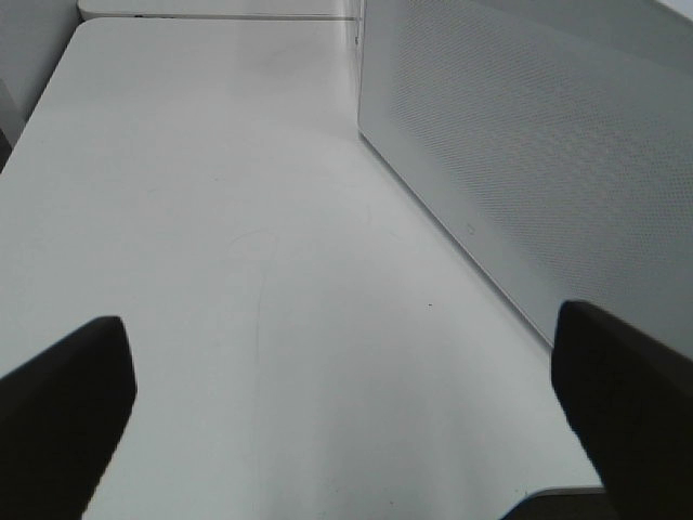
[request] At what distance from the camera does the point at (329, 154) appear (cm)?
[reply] 52.8 centimetres
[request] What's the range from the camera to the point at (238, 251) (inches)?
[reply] 17.6 inches
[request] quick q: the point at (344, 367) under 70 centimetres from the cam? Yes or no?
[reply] Yes
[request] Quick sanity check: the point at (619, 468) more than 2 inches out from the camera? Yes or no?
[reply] Yes
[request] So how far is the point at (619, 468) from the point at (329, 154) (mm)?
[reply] 450 millimetres
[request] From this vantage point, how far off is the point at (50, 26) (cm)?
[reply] 62.9 centimetres
